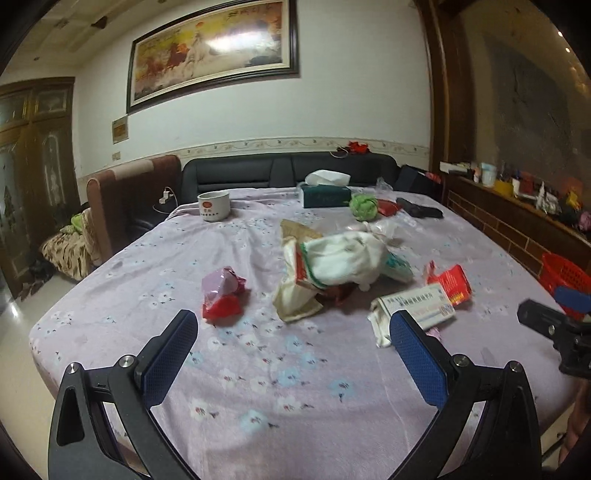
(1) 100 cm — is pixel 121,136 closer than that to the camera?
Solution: Nope
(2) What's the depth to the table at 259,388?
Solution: 17.0 cm
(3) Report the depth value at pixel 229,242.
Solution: 44.3 cm
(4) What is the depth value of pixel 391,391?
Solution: 15.9 cm
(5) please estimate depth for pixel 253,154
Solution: 176.9 cm
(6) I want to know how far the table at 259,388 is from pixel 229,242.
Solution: 31.9 cm
